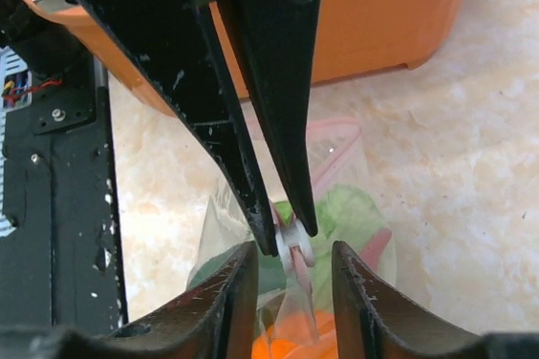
how far forward must the claw go to be level with the orange tub at (391, 0) Answer: 24.4 cm
How far to the side of the end effector does the orange tub at (391, 0) lie? Answer: 7.2 cm right
